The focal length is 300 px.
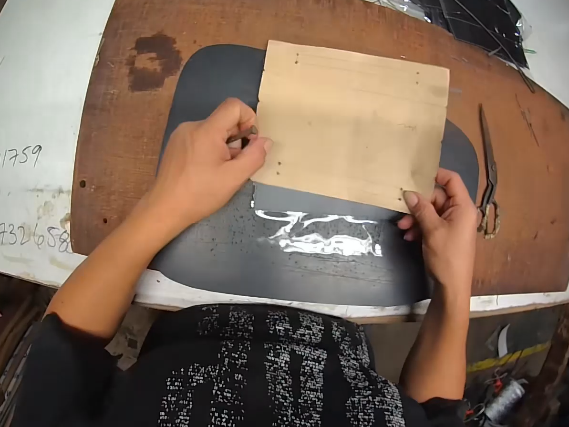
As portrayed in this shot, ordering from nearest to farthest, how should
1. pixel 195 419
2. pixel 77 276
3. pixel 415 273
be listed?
pixel 195 419
pixel 77 276
pixel 415 273

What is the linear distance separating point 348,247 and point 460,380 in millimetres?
246

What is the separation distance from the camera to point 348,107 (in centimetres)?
31.1

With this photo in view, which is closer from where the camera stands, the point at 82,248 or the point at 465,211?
the point at 465,211

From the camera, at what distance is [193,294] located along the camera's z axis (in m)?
0.35

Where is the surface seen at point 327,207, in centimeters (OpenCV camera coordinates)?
(4.8, -0.7, 33.2)

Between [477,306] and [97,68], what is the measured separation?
0.66 m

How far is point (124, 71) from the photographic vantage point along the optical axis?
0.29 meters

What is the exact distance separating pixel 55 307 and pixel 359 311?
0.37m

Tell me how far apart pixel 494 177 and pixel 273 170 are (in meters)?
0.33

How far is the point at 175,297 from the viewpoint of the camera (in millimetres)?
343

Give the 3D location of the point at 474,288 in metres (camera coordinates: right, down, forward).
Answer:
(0.295, 0.111, 0.372)

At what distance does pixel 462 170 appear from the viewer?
0.37m

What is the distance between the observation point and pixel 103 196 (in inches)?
11.96

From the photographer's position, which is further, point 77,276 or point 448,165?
point 448,165

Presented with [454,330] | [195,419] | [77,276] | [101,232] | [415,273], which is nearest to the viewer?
[195,419]

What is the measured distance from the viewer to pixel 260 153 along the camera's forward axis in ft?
0.87

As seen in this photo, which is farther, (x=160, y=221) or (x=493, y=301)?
(x=493, y=301)

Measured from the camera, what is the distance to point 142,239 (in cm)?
24.6

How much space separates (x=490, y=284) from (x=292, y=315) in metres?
0.33

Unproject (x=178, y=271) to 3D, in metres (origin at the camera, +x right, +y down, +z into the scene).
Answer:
(-0.121, 0.066, 0.316)

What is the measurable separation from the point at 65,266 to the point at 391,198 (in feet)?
1.44

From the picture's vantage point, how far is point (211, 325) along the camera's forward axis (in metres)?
0.29
